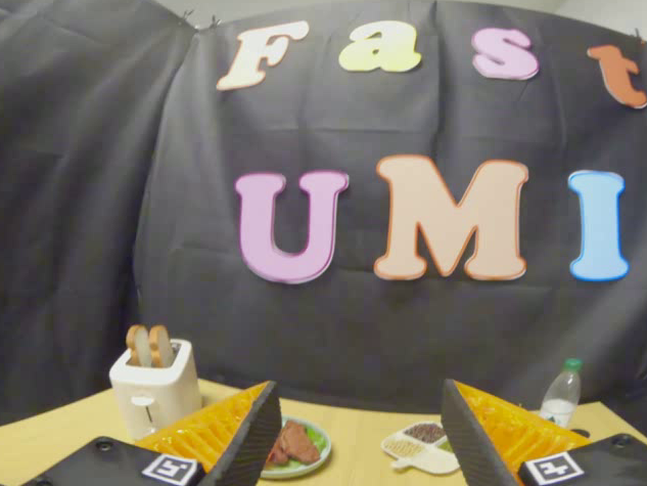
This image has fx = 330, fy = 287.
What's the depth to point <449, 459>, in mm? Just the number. 418
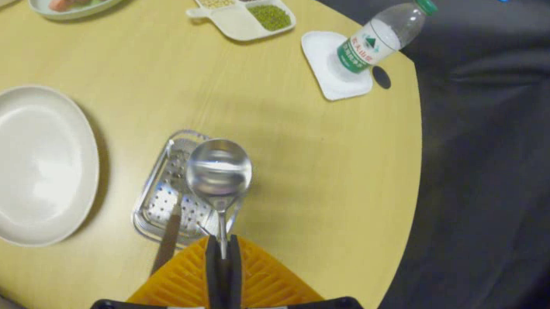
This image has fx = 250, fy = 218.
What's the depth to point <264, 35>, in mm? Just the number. 356
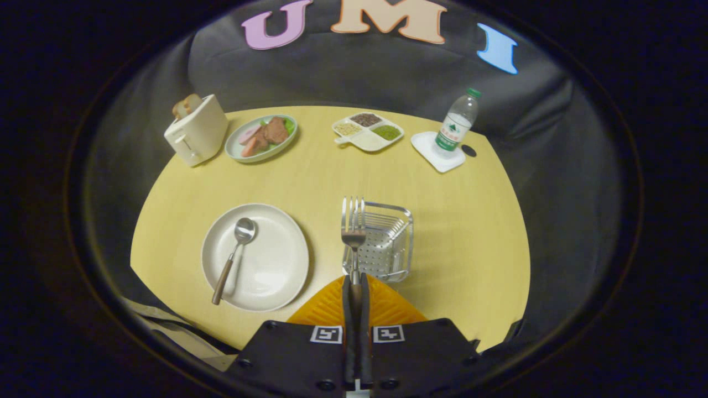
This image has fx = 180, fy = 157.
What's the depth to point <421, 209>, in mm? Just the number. 341
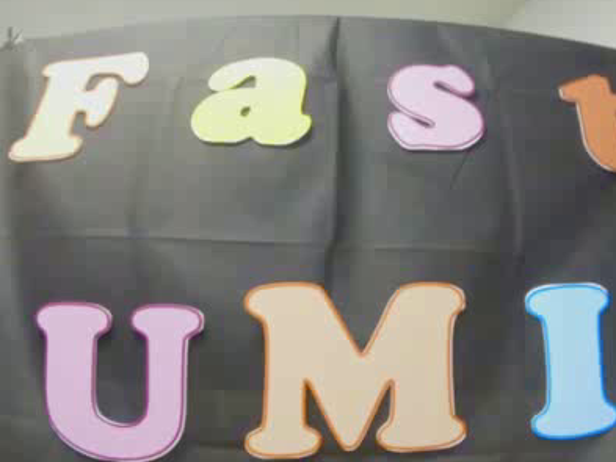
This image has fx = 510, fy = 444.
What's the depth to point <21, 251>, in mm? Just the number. 840
